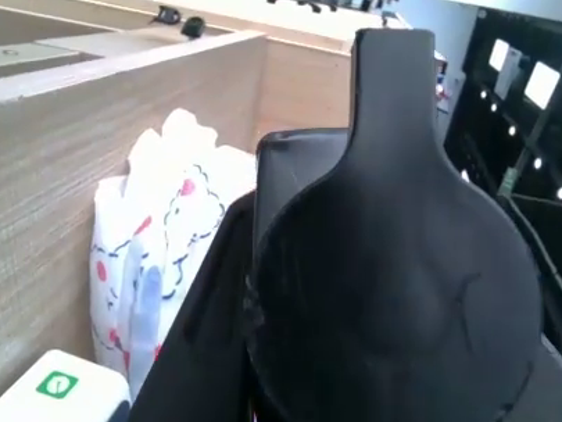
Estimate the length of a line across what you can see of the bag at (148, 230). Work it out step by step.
Physical size ≈ 18.3 cm
Endpoints: (92, 332), (207, 128)
Apparent size = √((207 − 92)² + (332 − 128)²) = 234 px
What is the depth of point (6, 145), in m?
0.207
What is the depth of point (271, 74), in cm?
70.5
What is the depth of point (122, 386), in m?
0.273
